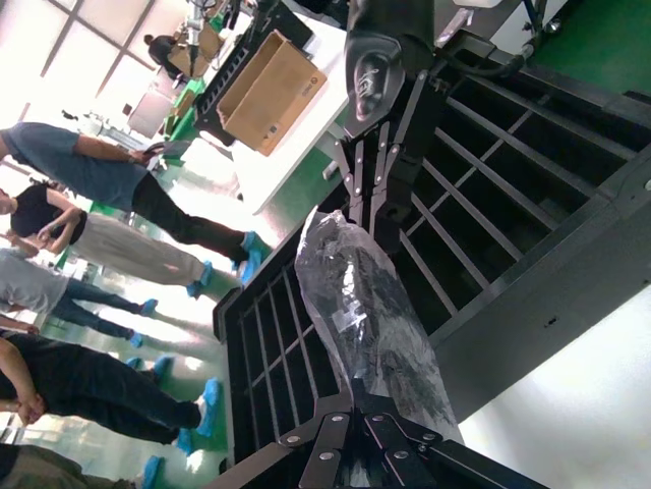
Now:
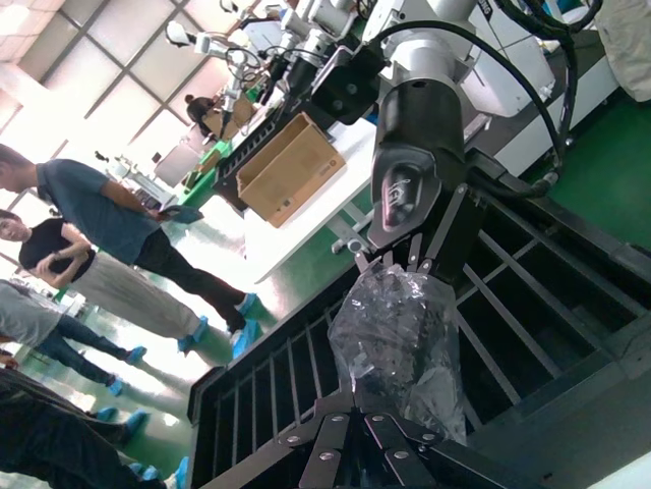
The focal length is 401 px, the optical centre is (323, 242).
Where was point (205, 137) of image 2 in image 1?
[174, 79]
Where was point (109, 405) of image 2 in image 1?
[133, 356]
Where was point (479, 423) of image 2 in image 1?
[486, 282]
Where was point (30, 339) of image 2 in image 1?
[41, 308]
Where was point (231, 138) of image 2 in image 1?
[202, 74]
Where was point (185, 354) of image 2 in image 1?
[196, 298]
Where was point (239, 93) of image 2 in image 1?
[202, 22]
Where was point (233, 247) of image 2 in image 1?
[223, 190]
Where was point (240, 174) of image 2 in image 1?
[220, 107]
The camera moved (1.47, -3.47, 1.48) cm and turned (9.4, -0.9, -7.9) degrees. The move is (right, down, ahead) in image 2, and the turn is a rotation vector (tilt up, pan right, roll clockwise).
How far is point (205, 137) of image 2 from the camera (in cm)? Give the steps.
Match in image 1: (174, 79)
Lens distortion: small
Without the rotation = (174, 79) rotated by (-9.4, 0.9, 7.9) degrees = (207, 135)
Shift in x = 207 - 205 = 2 px, too small to triangulate
Depth by eye ~ 586.9 cm
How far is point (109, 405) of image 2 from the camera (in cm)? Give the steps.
Match in image 1: (133, 356)
Lens distortion: small
Without the rotation = (133, 356) rotated by (-9.4, 0.9, 7.9) degrees = (111, 401)
Shift in y = 401 - 405 = -4 px, too small to triangulate
Depth by eye ~ 308.7 cm
